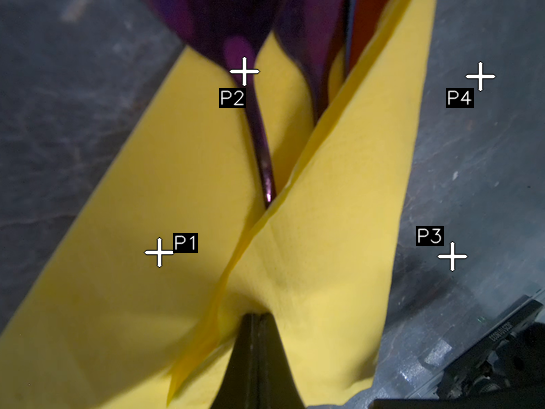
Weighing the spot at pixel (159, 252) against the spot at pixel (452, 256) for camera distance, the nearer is the spot at pixel (159, 252).
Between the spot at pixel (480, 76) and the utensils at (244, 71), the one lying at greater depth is the spot at pixel (480, 76).
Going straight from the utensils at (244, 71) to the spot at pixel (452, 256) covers 183 millimeters.
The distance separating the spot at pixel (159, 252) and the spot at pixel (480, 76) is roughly 147 millimeters.
